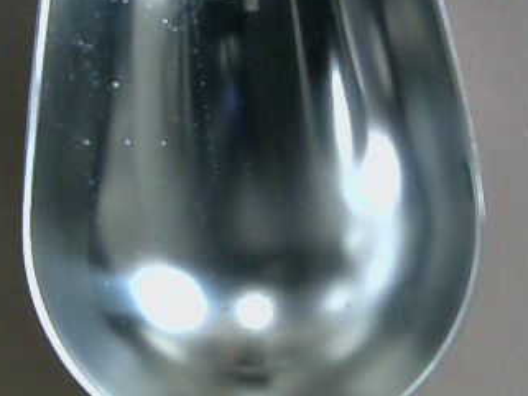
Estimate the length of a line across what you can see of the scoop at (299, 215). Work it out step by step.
Real size ≈ 9.4 cm
Edge pixels: (25, 215), (481, 215)
Size in pixels = 481 - 25 = 456 px
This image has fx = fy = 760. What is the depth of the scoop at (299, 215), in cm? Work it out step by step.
Depth = focal length · real size / size in pixels = 760 · 9.4 / 456 = 15.7 cm
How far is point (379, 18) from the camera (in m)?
0.162
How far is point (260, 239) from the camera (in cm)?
15.8
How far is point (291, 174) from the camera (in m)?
0.159
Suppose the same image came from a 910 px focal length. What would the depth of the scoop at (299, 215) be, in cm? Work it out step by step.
Depth = focal length · real size / size in pixels = 910 · 9.4 / 456 = 18.8 cm
